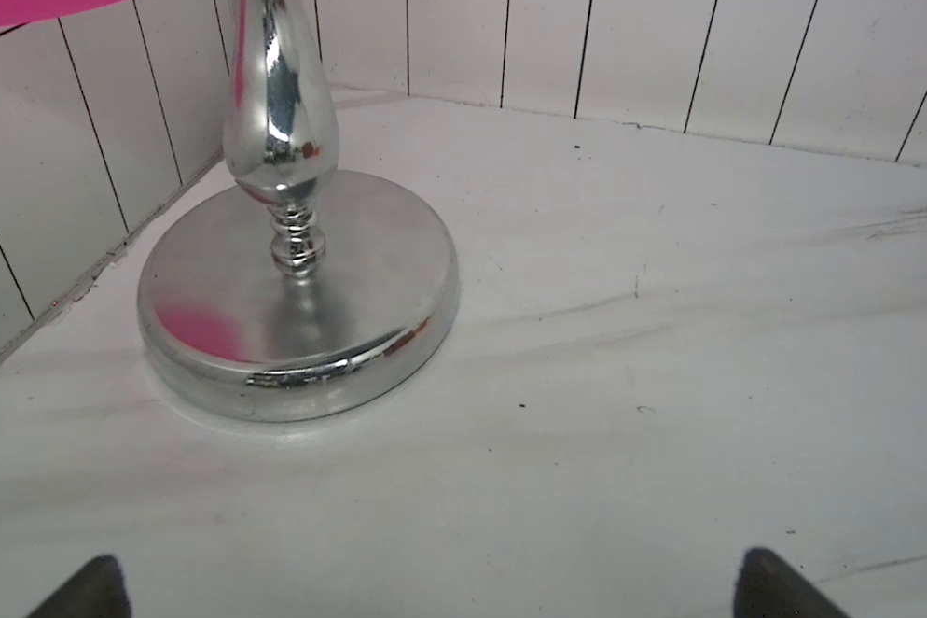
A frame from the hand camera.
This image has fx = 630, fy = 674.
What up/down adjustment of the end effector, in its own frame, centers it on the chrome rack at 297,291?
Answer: down 6.9 cm
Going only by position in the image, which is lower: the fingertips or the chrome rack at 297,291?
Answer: the fingertips
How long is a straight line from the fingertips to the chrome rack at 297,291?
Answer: around 19.9 cm
